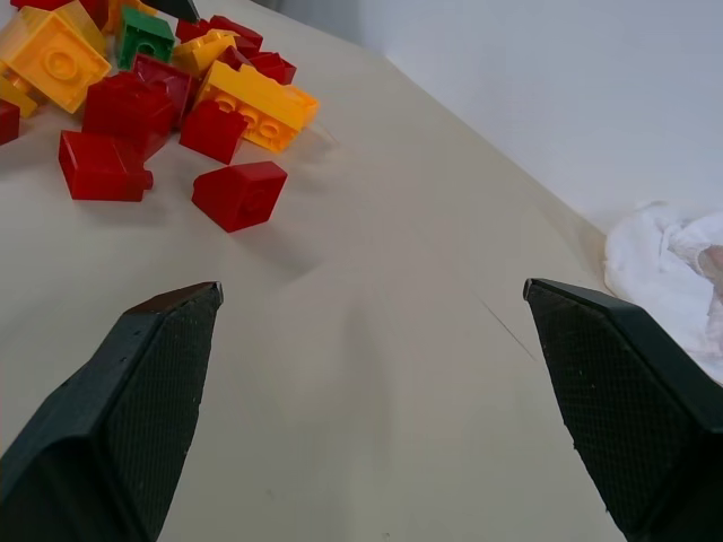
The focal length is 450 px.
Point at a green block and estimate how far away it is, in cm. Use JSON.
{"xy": [147, 34], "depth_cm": 26.7}
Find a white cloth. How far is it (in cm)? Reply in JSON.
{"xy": [653, 248], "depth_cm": 43.8}
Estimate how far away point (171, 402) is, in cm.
7.4
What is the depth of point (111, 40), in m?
0.29
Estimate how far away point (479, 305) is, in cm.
28.3
